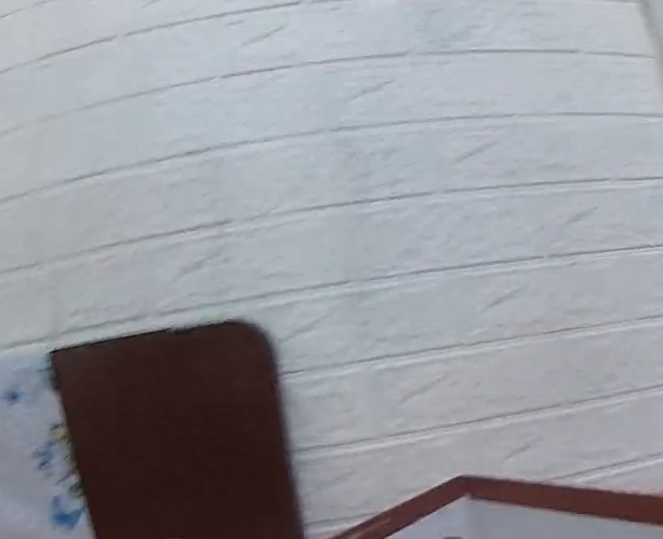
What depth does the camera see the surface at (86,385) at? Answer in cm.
The surface at (86,385) appears at a camera distance of 52.6 cm.

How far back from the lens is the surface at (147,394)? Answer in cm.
The surface at (147,394) lies at roughly 52.8 cm from the camera.

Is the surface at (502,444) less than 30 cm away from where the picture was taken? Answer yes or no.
No

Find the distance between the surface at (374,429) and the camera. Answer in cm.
The surface at (374,429) lies at roughly 55.6 cm from the camera.

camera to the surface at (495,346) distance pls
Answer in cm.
The surface at (495,346) sits 57.0 cm from the camera.

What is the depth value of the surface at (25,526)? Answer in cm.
The surface at (25,526) is at a depth of 50.5 cm.

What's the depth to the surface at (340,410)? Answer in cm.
The estimated depth of the surface at (340,410) from the camera is 55.6 cm.

